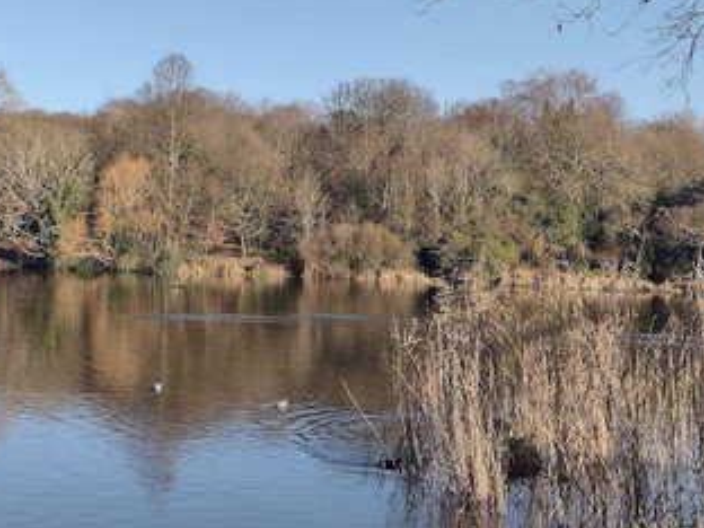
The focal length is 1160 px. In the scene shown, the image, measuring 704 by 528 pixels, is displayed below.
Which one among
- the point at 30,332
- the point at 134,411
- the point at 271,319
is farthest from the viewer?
the point at 271,319

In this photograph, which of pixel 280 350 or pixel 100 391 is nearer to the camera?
pixel 100 391

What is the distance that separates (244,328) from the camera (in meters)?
30.4

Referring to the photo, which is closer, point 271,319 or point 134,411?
point 134,411

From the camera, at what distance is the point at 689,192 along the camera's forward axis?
56136 mm

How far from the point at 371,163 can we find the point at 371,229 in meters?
5.16

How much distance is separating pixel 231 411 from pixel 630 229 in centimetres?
4121

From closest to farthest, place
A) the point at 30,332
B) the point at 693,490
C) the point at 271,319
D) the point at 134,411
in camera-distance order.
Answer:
the point at 693,490, the point at 134,411, the point at 30,332, the point at 271,319

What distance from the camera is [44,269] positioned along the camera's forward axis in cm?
5892

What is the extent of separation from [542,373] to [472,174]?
44205 mm

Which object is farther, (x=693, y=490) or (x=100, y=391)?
(x=100, y=391)

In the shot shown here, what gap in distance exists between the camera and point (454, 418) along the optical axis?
11134 mm

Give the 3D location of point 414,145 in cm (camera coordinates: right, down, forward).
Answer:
(306, -591, 5885)

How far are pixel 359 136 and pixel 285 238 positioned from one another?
21.6 ft

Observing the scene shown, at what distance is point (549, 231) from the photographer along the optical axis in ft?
181

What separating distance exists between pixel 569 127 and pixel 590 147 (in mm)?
1390

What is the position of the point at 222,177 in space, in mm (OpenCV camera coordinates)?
(-6491, -4346, 57859)

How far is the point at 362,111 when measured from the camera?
62.4m

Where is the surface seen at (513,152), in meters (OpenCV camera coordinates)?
(8.08, -5.61, 59.76)

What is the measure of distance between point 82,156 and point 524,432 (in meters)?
48.0

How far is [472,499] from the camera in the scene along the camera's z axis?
11.4 m

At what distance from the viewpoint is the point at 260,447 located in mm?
14448

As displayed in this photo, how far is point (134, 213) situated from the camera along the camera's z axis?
183ft
